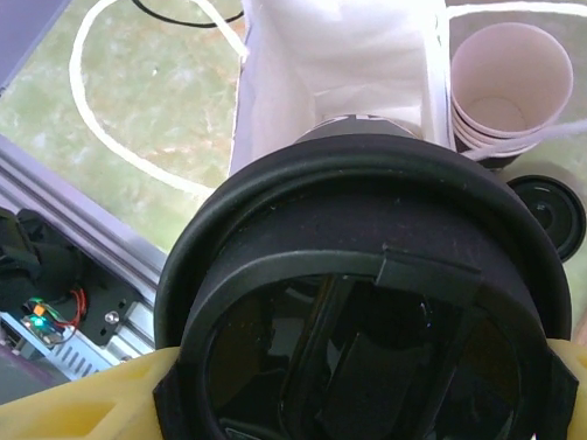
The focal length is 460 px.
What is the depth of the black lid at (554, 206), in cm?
41.1
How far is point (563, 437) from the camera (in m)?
0.08
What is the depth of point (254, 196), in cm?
8.8
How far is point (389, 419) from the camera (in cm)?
8.6
